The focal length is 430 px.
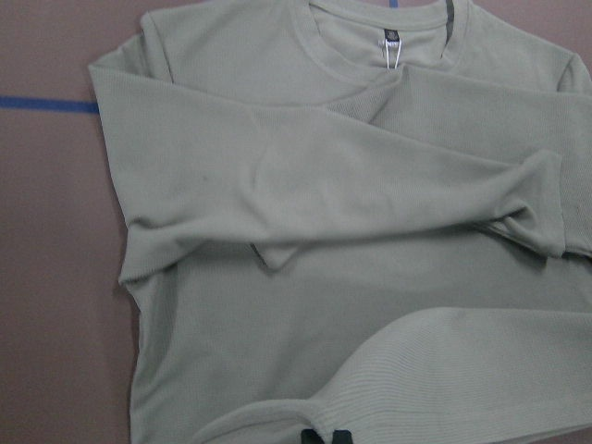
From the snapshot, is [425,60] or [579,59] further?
[579,59]

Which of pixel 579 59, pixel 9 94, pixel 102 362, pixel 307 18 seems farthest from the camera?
pixel 579 59

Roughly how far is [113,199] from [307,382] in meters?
0.224

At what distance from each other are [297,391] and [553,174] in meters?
0.355

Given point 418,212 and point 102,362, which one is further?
point 418,212

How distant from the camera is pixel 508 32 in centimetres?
50.4

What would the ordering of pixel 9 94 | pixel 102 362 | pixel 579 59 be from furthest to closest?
pixel 579 59, pixel 9 94, pixel 102 362

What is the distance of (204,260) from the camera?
1.185 feet

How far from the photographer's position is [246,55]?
41.8 centimetres

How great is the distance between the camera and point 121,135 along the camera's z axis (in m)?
0.364

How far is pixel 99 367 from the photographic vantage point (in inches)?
13.17

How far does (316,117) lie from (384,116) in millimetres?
73

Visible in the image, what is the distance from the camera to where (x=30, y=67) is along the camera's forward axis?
370 mm

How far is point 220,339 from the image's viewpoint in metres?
0.349

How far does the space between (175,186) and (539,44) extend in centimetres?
46.0

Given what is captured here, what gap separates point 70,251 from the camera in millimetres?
347

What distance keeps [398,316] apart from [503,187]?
0.586 feet

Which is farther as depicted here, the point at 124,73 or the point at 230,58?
the point at 230,58

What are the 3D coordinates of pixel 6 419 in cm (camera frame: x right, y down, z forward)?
(-21.2, 14.3, 31.2)

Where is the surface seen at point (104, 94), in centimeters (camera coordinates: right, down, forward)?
(-16.5, -11.1, 36.8)

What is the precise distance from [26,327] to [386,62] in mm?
410

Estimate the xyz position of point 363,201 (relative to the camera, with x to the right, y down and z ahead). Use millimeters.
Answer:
(64, -22, 409)

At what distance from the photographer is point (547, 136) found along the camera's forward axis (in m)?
0.479
